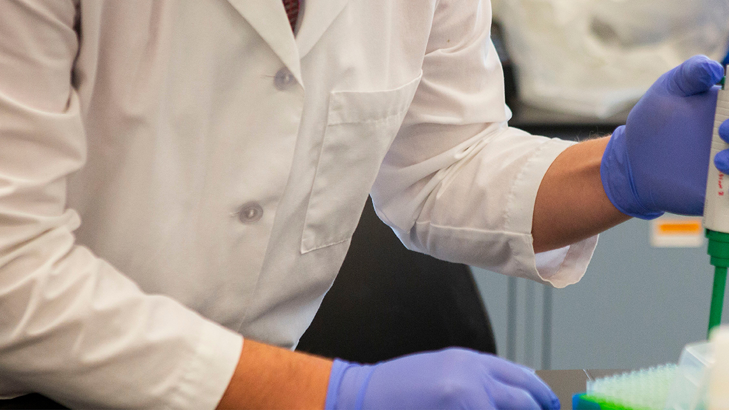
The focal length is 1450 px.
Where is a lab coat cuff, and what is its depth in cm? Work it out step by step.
Location: (521, 221)
Edge pixels: (530, 157), (561, 286)
Apparent size = √((561 - 530)² + (286 - 157)²) = 133 px
Physical size ≈ 12.2 cm
Depth = focal length × physical size / apparent size = 1450 × 12.2 / 133 = 133.0 cm
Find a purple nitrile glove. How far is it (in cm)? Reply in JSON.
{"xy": [683, 144], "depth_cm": 122.2}
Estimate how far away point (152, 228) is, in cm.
110.0
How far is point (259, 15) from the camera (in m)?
1.09
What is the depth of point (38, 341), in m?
1.01
